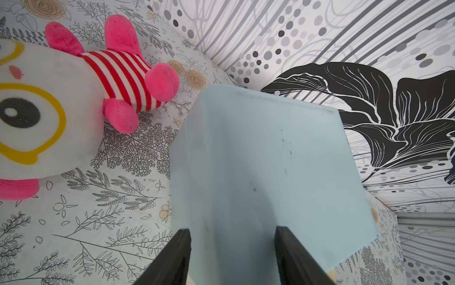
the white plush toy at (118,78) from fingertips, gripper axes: Left: 12.3 cm / up: 6.8 cm / forward: 12.4 cm
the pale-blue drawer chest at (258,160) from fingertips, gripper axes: Right: 1.9 cm / up: 2.9 cm / forward: 3.0 cm
